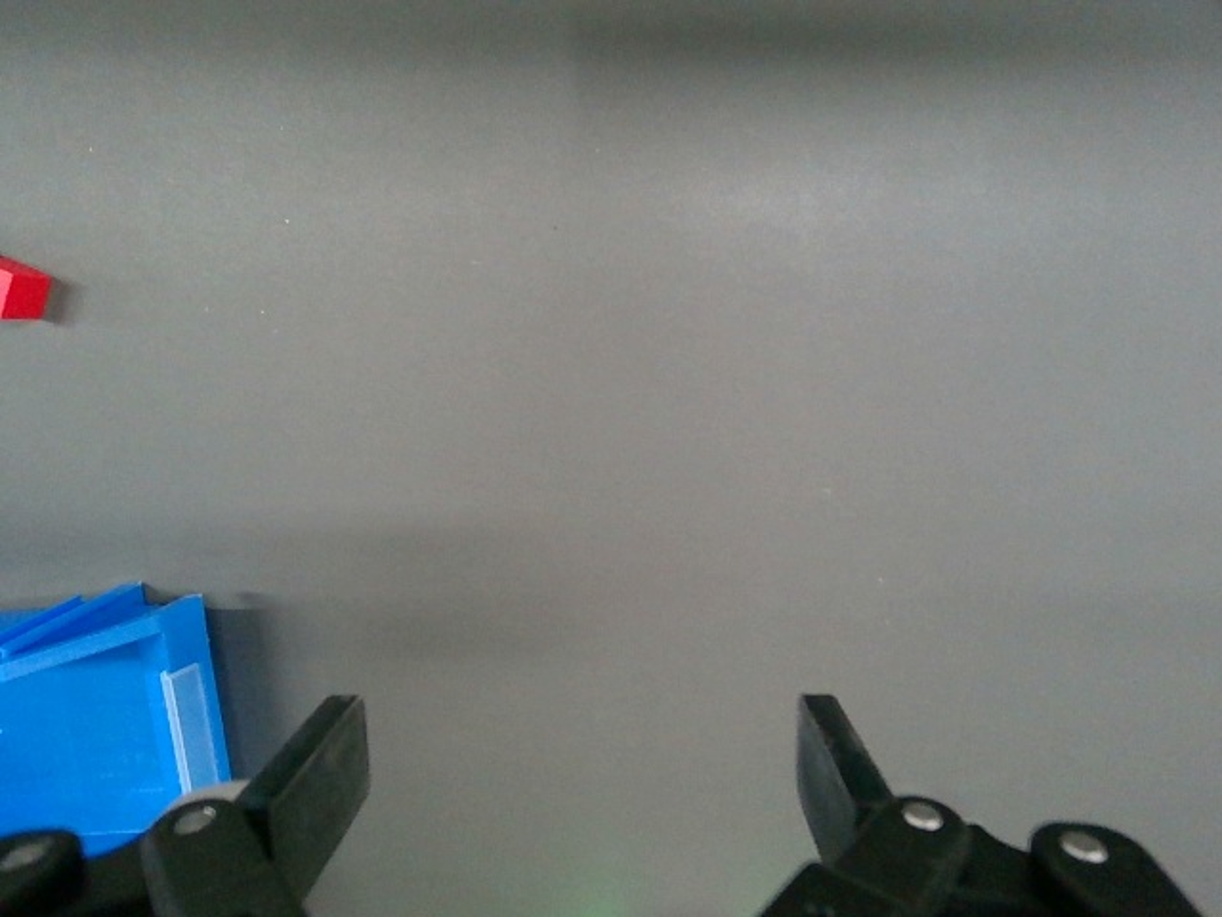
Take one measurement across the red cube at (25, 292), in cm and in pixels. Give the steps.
Physical size ≈ 3.9 cm
Edges: (25, 266), (25, 319)
Apparent size = 319 - 266 = 53 px
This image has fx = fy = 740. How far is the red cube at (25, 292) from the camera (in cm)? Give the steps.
Depth = focal length · physical size / apparent size = 740 · 3.9 / 53 = 54.5 cm
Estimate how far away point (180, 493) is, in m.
0.579
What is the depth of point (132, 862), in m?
0.104
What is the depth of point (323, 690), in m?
0.611
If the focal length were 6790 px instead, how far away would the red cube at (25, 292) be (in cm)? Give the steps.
Depth = focal length · physical size / apparent size = 6790 · 3.9 / 53 = 499.6 cm
